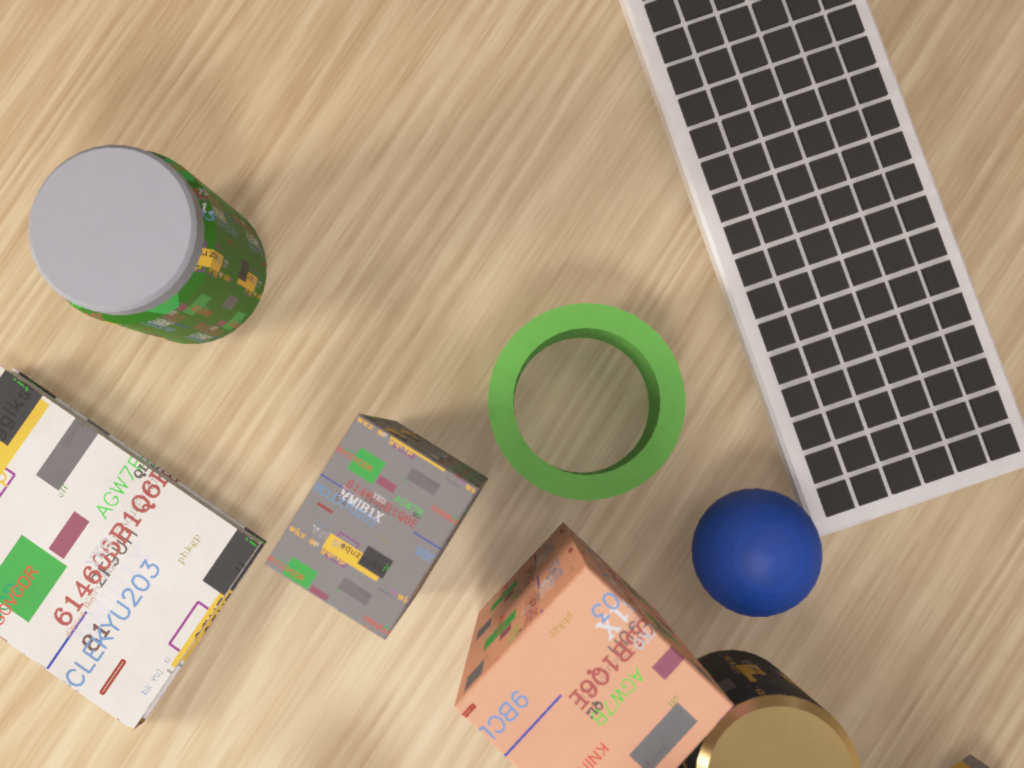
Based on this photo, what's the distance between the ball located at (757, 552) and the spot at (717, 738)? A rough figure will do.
About 4 inches, straight-line.
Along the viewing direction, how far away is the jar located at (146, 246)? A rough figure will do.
The camera is 18 inches from the jar located at (146, 246).
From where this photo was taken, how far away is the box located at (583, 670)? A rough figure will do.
Somewhere near 14 inches.
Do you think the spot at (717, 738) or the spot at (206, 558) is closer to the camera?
Closer: the spot at (717, 738)
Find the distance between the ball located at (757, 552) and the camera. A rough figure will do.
Around 20 inches.
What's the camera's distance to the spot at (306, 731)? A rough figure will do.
I'd say 22 inches.
